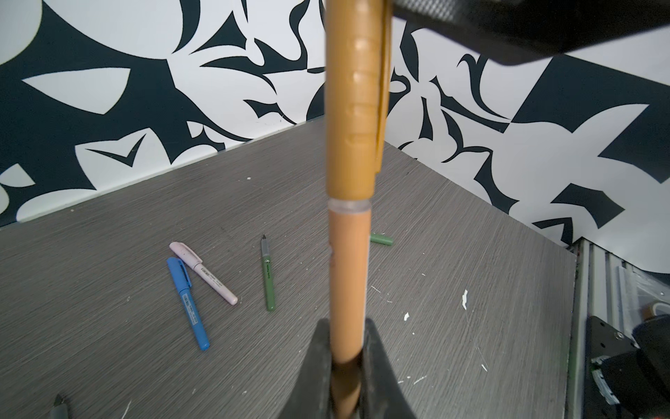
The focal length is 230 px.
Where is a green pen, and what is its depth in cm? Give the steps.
Position in the image: (269, 276)
Endpoints: (264, 234), (271, 311)
Apparent size = √((271 - 264)² + (311 - 234)²) = 77 px
True size ≈ 12.1 cm
Distance = focal length × true size / apparent size = 230 × 12.1 / 77 = 36.1 cm
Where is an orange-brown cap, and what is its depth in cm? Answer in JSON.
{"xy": [354, 109], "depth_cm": 5.3}
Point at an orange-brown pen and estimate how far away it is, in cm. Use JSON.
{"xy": [347, 276], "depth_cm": 6.5}
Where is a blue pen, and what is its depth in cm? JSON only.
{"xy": [189, 304], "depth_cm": 30.4}
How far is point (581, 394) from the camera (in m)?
0.315
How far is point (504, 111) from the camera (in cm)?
54.9
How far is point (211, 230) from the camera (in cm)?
39.9
